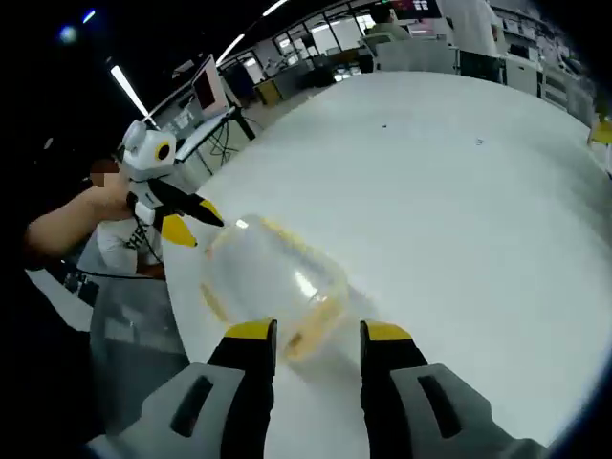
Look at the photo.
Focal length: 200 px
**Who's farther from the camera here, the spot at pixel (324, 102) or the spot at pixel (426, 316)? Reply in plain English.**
Out of the spot at pixel (324, 102) and the spot at pixel (426, 316), the one further from the camera is the spot at pixel (324, 102).

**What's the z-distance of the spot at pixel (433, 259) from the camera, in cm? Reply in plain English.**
The depth of the spot at pixel (433, 259) is 19.5 cm.

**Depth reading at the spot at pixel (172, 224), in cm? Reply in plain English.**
The range from the camera to the spot at pixel (172, 224) is 19.4 cm.

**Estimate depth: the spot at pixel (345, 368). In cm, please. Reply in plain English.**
The distance from the camera to the spot at pixel (345, 368) is 16.7 cm.

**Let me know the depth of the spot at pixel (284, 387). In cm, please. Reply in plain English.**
From where the picture was taken, the spot at pixel (284, 387) is about 17.3 cm away.

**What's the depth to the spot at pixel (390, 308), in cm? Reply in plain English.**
Relative to the camera, the spot at pixel (390, 308) sits at a depth of 18.6 cm.

